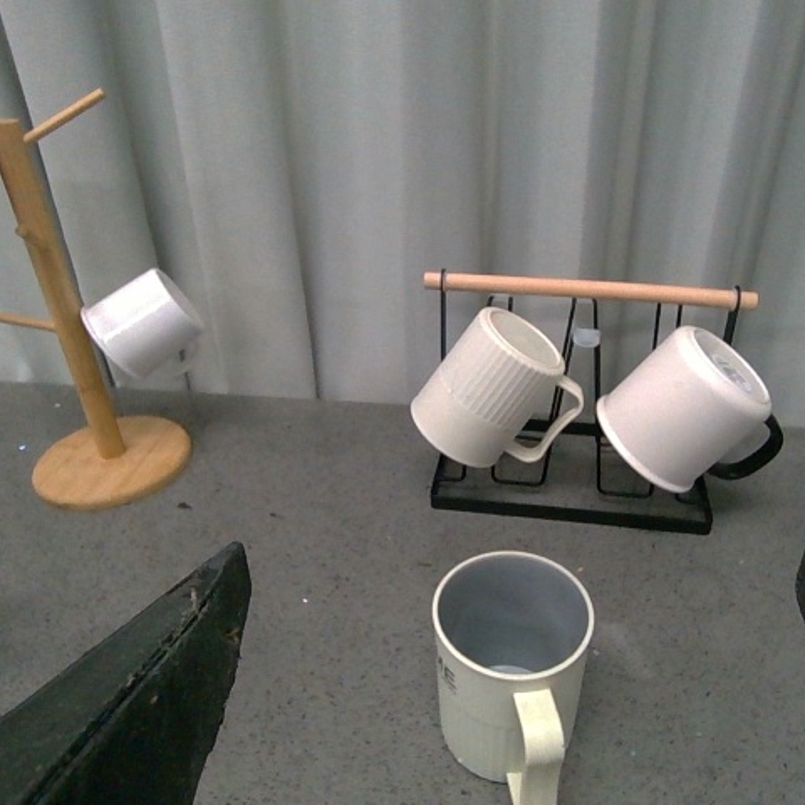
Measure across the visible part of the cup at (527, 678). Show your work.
True size ≈ 7.0 cm
Edge pixels: (438, 678), (581, 678)
Size in pixels = 581 - 438 = 143 px
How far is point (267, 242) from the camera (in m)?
0.60
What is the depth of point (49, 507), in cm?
54.7
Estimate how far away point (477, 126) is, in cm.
56.0
